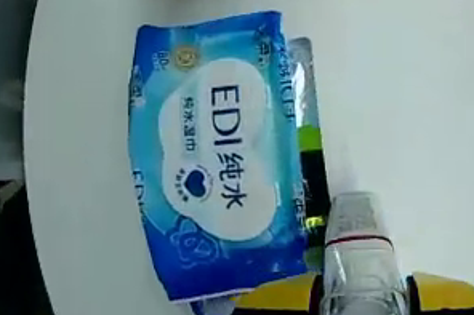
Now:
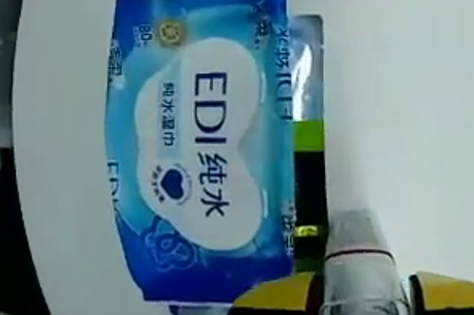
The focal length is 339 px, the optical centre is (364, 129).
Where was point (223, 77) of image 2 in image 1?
[235, 89]
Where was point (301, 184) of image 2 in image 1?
[307, 179]
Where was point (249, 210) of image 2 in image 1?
[264, 200]
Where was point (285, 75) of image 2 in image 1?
[288, 82]
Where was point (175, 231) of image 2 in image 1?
[198, 228]
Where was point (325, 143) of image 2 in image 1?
[323, 145]
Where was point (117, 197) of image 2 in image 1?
[143, 201]
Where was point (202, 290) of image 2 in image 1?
[226, 280]
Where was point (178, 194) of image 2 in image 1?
[200, 192]
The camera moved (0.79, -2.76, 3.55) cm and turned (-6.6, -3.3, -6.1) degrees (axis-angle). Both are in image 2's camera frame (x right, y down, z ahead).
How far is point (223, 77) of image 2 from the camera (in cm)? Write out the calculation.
In image 1: (235, 89)
Lens distortion: too large to triangulate
Estimated depth ~ 15.8 cm
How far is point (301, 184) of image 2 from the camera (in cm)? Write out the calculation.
In image 1: (307, 179)
Lens distortion: small
With the camera's turn undone = (307, 179) rotated by (6.6, 3.3, 6.1) degrees = (324, 134)
Parallax in y = 134 - 184 = -50 px
Pixels from centre = 134 - 129 = 5 px
Depth = (focal length * move down - pixels from centre * move ahead) / parallax = (339 * (-2.76) - 5 * 3.55) / (-50) = (-935.64 - 17.75) / (-50) = -953.39 / (-50) = 19.1 cm
